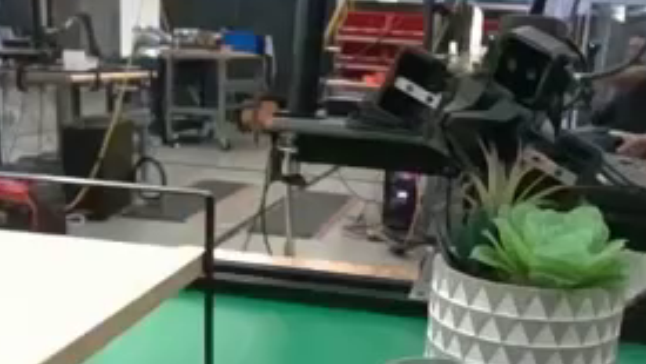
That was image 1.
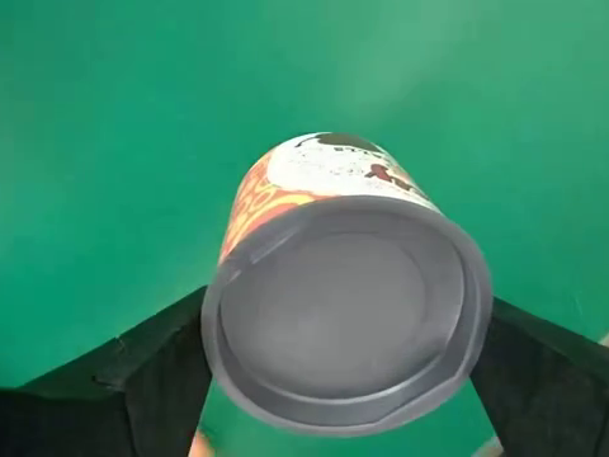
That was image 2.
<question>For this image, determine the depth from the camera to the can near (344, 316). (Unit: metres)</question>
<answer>Roughly 0.09 meters from the viewpoint.</answer>
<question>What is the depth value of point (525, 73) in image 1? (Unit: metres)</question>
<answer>Around 0.59 meters.</answer>
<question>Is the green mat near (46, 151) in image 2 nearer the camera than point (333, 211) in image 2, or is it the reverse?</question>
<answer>Going with point (333, 211) in image 2.</answer>
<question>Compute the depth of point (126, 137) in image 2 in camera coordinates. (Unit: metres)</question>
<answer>Looks like 0.21 meters.</answer>
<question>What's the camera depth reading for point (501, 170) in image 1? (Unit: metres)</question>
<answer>Approximately 0.55 meters.</answer>
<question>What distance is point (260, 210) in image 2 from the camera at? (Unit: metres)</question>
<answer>The depth is 0.08 meters.</answer>
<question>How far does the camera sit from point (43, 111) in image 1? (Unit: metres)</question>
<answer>5.02 meters, roughly.</answer>
